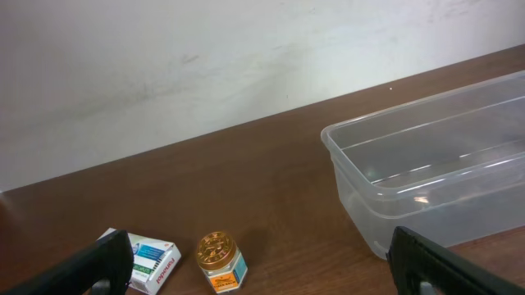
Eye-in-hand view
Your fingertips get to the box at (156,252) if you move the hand 12.2 centimeters left, 16.8 centimeters down and 14.8 centimeters forward.
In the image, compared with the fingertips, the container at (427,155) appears higher.
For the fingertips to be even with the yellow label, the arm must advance 10.6 centimeters.
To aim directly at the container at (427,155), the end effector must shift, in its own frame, down.
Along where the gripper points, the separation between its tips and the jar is 10.7 centimeters.
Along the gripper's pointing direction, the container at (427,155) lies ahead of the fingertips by 23.8 centimeters.
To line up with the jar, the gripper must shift left.
